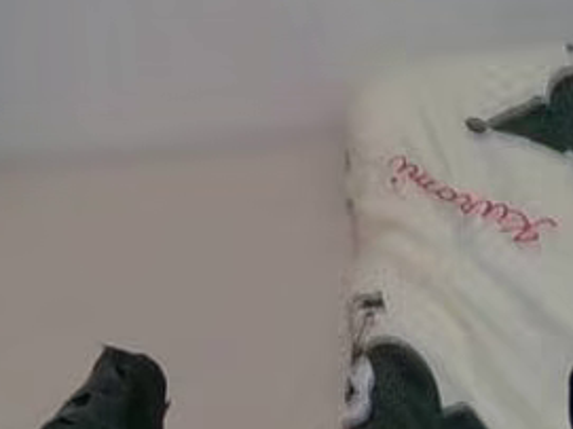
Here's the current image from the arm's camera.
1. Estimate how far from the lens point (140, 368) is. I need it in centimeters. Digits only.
9.9
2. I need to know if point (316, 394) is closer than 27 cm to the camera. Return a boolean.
false
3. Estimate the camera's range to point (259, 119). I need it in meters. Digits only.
0.962
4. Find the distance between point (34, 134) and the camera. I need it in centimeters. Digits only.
96.5
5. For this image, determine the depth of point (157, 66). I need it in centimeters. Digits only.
93.1
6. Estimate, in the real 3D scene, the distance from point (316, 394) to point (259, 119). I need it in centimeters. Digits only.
40.2
